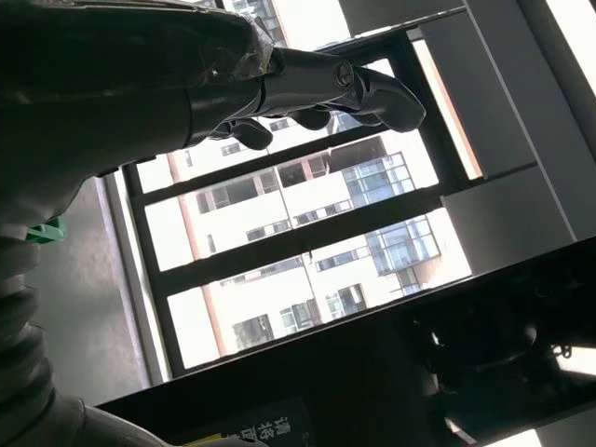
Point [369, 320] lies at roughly 34.9 cm from the camera.
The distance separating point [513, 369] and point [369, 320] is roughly 12.7 cm.
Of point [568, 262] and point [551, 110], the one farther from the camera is point [551, 110].
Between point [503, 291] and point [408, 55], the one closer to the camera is point [503, 291].
